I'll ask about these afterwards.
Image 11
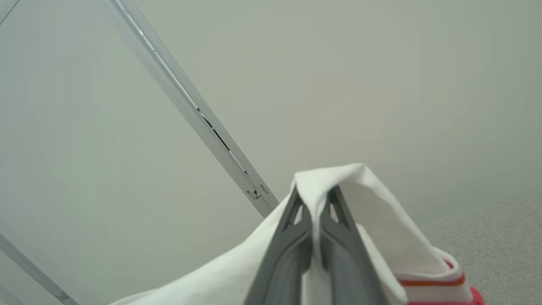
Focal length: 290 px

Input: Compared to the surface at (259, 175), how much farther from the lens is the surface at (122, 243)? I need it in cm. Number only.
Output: 22.6
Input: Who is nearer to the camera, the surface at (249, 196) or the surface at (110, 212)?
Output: surface at (249, 196)
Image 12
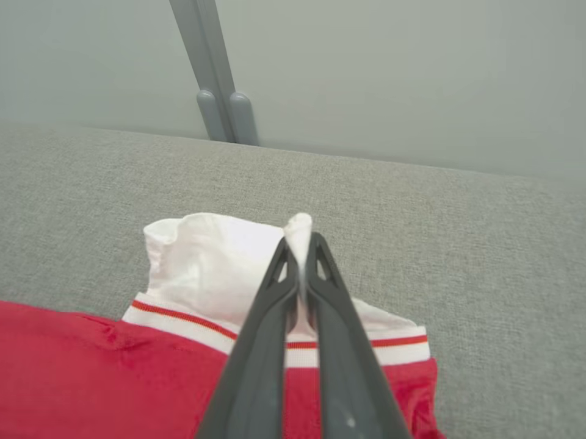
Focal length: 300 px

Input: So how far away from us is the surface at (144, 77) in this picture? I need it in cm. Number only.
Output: 56.1
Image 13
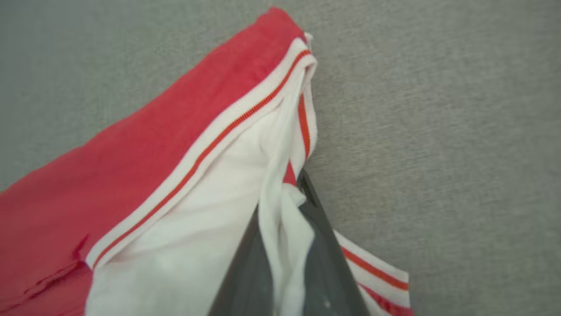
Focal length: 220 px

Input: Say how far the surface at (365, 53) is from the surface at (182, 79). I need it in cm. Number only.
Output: 11.1
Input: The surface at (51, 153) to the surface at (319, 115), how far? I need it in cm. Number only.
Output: 18.8
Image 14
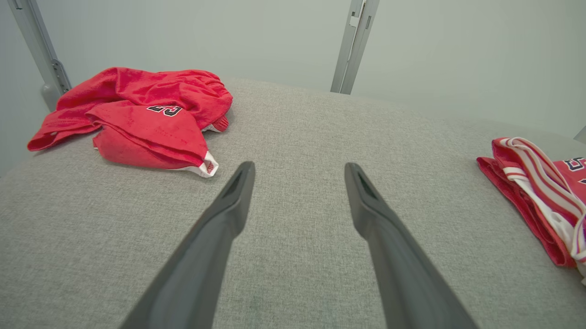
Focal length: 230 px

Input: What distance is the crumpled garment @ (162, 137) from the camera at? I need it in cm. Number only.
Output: 21.9
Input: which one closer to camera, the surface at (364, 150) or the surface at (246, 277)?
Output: surface at (246, 277)
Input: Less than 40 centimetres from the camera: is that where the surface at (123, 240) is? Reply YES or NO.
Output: YES
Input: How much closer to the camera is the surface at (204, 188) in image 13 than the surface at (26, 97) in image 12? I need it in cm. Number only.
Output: 55.7
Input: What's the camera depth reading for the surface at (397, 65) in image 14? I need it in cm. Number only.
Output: 71.8
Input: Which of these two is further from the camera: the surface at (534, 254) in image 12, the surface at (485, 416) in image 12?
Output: surface at (534, 254) in image 12
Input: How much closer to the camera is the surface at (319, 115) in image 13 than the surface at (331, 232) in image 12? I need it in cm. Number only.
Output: 10.7
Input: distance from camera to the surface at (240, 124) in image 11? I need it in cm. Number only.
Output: 80.3
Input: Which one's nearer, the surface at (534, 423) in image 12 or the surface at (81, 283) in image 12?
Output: surface at (534, 423) in image 12
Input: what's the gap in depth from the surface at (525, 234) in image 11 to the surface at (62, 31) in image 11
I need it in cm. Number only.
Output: 45.8
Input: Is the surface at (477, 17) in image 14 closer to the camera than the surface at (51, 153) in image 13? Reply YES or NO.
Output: NO
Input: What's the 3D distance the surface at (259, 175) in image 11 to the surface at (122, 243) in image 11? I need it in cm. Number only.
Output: 59.7
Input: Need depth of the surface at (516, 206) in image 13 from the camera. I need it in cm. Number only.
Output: 10.0
